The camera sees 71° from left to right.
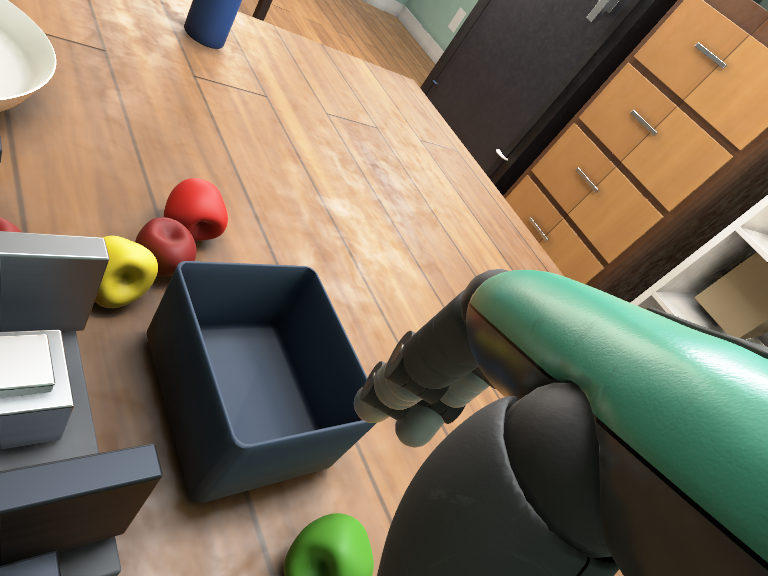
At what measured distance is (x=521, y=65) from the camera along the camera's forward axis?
111.03 inches

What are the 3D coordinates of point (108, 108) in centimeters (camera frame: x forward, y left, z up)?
(62.9, 32.4, 21.1)

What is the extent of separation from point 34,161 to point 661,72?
8.090 ft

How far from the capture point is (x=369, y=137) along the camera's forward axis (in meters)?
0.979

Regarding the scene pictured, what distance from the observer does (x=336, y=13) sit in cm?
406.0

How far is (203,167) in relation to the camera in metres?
0.653

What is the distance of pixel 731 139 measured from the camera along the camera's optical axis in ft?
6.860

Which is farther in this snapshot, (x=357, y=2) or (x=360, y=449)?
(x=357, y=2)

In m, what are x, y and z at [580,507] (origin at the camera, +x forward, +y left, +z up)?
(0.085, -0.031, -0.035)

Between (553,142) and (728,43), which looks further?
(553,142)

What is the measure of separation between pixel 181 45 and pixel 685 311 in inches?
89.59

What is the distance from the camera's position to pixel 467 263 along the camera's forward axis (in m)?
0.865

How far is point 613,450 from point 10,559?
12.53 inches

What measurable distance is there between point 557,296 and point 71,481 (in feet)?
0.802

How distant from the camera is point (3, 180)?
0.482m

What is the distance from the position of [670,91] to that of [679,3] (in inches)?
14.27

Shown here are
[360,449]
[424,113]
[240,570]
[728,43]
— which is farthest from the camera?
[728,43]

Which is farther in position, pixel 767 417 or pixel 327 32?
pixel 327 32

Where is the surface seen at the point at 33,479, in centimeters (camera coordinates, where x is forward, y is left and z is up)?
(24.4, 16.0, -8.7)

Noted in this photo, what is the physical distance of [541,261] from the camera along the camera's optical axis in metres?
1.037

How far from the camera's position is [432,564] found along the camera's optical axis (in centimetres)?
9.5

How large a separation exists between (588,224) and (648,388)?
2623mm

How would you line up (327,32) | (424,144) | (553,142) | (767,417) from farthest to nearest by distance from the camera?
1. (327,32)
2. (553,142)
3. (424,144)
4. (767,417)
